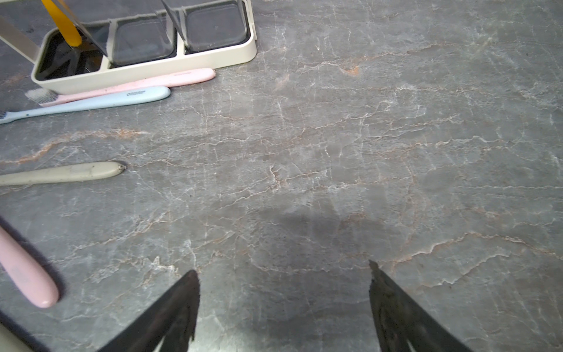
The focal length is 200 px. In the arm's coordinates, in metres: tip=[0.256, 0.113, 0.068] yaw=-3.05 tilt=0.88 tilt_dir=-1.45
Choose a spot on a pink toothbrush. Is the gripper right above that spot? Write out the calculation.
Pink toothbrush: pixel (170, 77)
Going straight down, the gripper lands at: (287, 277)
Error right in the picture ≈ -0.122 m
Error up in the picture ≈ 0.175 m
Picture right, in the arm's axes = (cos(yaw), sin(yaw)) = (cos(-3.05), sin(-3.05)) = (-0.996, -0.091)
Picture up, in the arm's axes = (-sin(yaw), cos(yaw)) = (0.091, -0.996)
Move = error right × picture right + error up × picture up = -0.122 × (-0.996, -0.091) + 0.175 × (0.091, -0.996) = (0.137, -0.163) m
New position = tip + move = (0.256, 0.113) + (0.137, -0.163) = (0.393, -0.050) m
Length of the move = √(0.137² + (-0.163)²) = 0.213 m
Lined up (within 0.02 m)? 0.213 ≥ 0.02, so no
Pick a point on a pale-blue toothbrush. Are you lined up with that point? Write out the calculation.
Pale-blue toothbrush: pixel (91, 101)
Going straight down, the gripper lands at: (287, 277)
Error right in the picture ≈ -0.198 m
Error up in the picture ≈ 0.148 m
Picture right, in the arm's axes = (cos(yaw), sin(yaw)) = (cos(-3.05), sin(-3.05)) = (-0.996, -0.091)
Picture up, in the arm's axes = (-sin(yaw), cos(yaw)) = (0.091, -0.996)
Move = error right × picture right + error up × picture up = -0.198 × (-0.996, -0.091) + 0.148 × (0.091, -0.996) = (0.211, -0.129) m
New position = tip + move = (0.256, 0.113) + (0.211, -0.129) = (0.467, -0.016) m
Length of the move = √(0.211² + (-0.129)²) = 0.247 m
Lined up (within 0.02 m)? 0.247 ≥ 0.02, so no
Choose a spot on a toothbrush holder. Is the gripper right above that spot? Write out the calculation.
Toothbrush holder: pixel (231, 54)
Going straight down, the gripper lands at: (287, 277)
Error right in the picture ≈ -0.058 m
Error up in the picture ≈ 0.198 m
Picture right, in the arm's axes = (cos(yaw), sin(yaw)) = (cos(-3.05), sin(-3.05)) = (-0.996, -0.091)
Picture up, in the arm's axes = (-sin(yaw), cos(yaw)) = (0.091, -0.996)
Move = error right × picture right + error up × picture up = -0.058 × (-0.996, -0.091) + 0.198 × (0.091, -0.996) = (0.076, -0.192) m
New position = tip + move = (0.256, 0.113) + (0.076, -0.192) = (0.332, -0.079) m
Length of the move = √(0.076² + (-0.192)²) = 0.206 m
Lined up (within 0.02 m)? 0.206 ≥ 0.02, so no
